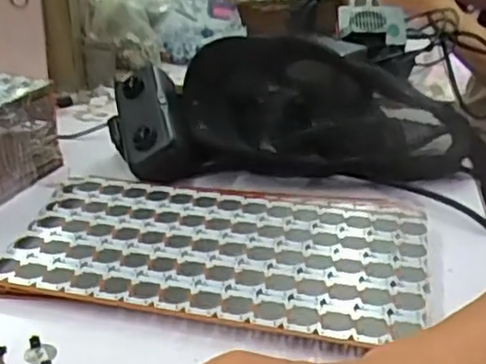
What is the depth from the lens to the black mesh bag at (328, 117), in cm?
55.7
